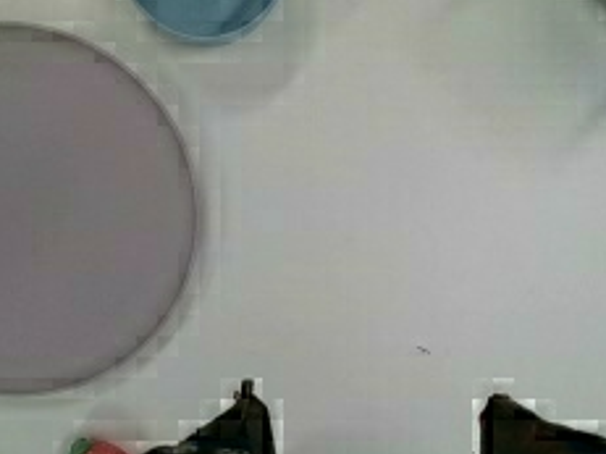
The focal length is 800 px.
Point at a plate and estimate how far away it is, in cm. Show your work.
Position in the image: (9, 208)
Edges: (11, 24), (11, 392)
Span in the image = 392 − 24 = 368 px
True span ≈ 22.9 cm
Distance = focal length × true span ÷ span in the image = 800 × 22.9 ÷ 368 = 49.8 cm
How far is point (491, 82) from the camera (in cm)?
53.8
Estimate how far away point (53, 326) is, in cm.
52.0
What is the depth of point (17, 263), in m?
0.51
